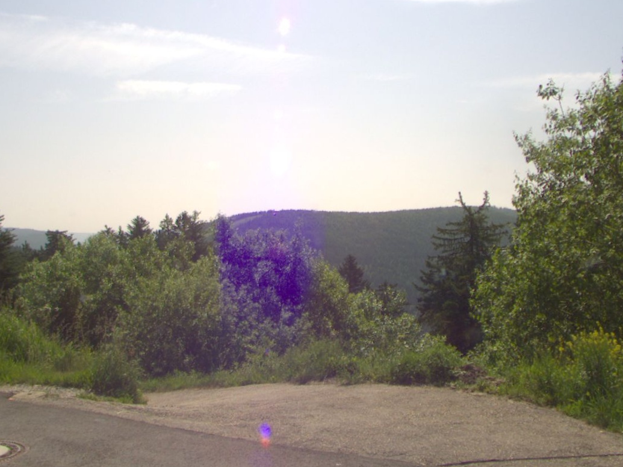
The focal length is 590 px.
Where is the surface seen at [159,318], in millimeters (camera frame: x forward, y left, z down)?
(14589, 3853, 2069)

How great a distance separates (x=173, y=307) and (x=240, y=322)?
6.95 feet

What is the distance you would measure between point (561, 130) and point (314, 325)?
9907mm

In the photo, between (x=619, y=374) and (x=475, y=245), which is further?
(x=475, y=245)

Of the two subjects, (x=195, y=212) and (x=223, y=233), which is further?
(x=195, y=212)

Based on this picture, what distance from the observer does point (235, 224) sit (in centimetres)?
1876

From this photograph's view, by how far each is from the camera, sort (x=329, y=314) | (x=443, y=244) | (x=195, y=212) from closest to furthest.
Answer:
(x=329, y=314) < (x=195, y=212) < (x=443, y=244)

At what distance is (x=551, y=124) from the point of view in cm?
1217

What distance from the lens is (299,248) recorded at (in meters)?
18.6

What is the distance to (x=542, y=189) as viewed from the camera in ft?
40.2

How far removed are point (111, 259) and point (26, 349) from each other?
51.2 feet

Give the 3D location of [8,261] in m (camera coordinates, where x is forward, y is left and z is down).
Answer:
(28.92, 15.43, 1.36)

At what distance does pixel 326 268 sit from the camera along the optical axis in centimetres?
2029

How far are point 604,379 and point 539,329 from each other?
6.51 meters

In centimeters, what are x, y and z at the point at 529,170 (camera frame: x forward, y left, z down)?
(1253, -443, -121)

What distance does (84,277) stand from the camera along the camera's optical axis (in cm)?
2425

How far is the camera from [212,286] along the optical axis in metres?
16.9

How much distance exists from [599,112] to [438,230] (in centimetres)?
5222

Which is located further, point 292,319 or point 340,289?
point 340,289

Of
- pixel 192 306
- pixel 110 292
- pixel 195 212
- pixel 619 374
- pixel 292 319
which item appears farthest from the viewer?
pixel 195 212

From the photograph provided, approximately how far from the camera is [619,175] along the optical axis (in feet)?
32.0

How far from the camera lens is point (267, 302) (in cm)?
1875

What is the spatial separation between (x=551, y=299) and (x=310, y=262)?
7.75 metres
